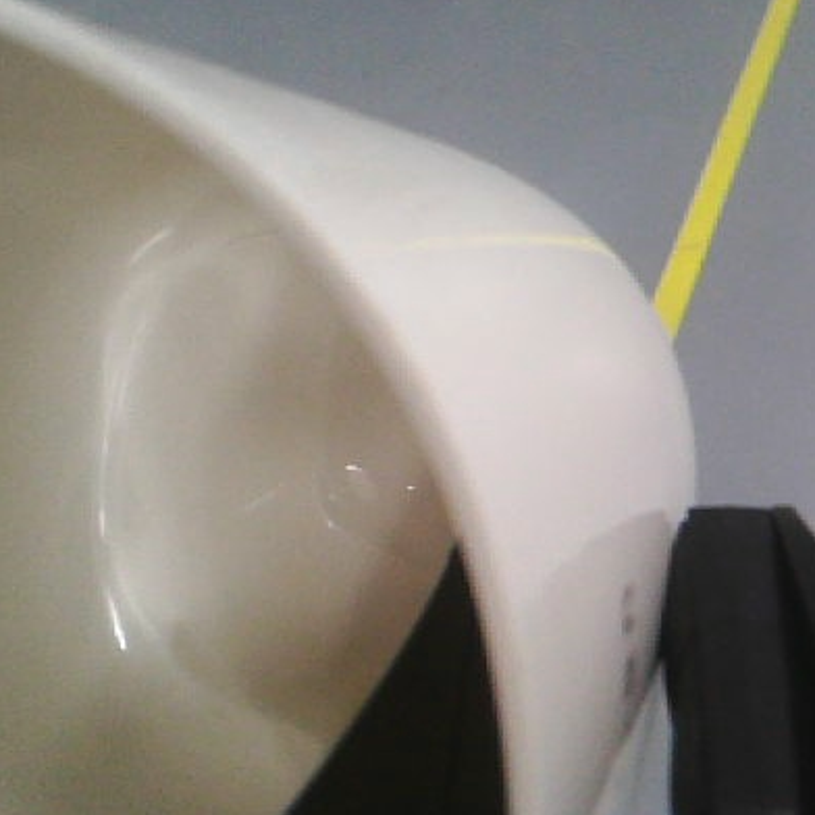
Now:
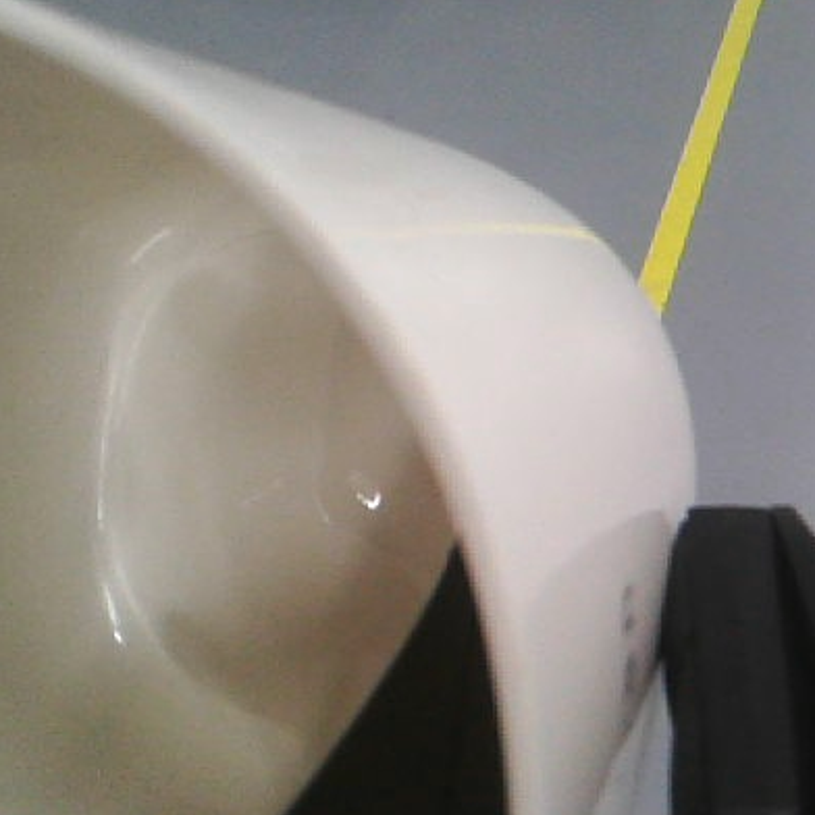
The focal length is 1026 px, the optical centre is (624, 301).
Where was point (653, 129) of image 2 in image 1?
[693, 110]
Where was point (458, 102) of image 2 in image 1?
[506, 82]
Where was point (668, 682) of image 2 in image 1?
on the gripper
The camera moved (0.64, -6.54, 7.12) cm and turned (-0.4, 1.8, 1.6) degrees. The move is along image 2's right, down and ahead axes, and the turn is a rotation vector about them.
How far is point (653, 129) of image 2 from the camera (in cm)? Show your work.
Same point in image 1: (693, 110)
Lens distortion: small
Without the rotation = (693, 110) rotated by (0.4, -1.8, -1.6) degrees = (655, 101)
Shift in y = 101 - 129 = -28 px
Pixels from centre = 101 - 301 = -200 px
Depth = (focal length · move down - pixels from centre · move ahead) / shift = (1026 · (-6.54) - (-200) · 7.12) / (-28) = (-6710.04 - (-1424)) / (-28) = -5286.04 / (-28) = 188.8 cm
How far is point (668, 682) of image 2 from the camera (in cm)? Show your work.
Same point in image 1: it moves with the camera, so can't triangulate
Depth ≈ 10.5 cm
